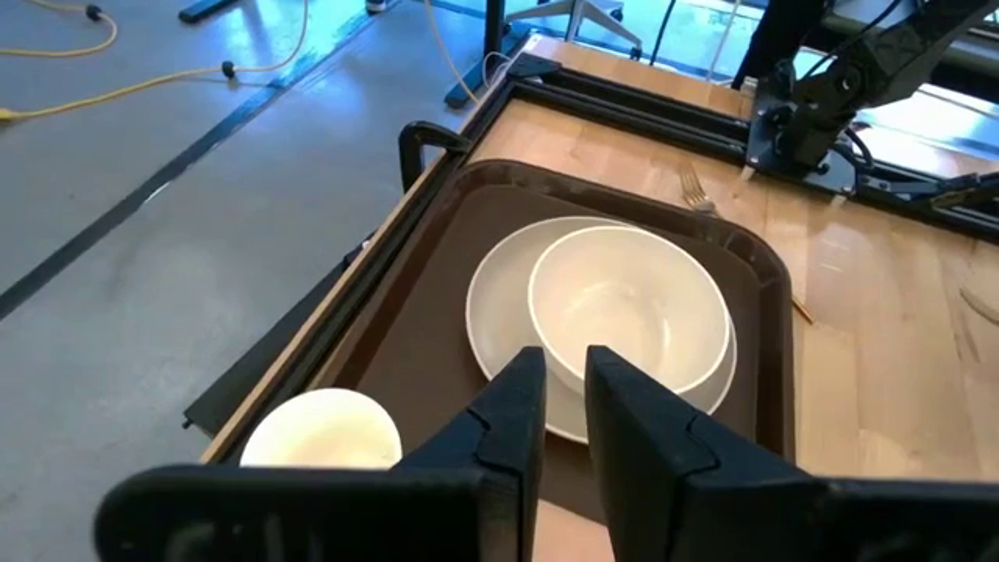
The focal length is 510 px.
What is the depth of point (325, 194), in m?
1.703
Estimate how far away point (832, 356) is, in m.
0.460
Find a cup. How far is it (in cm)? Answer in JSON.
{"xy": [320, 436], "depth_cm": 29.8}
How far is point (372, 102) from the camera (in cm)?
204.0
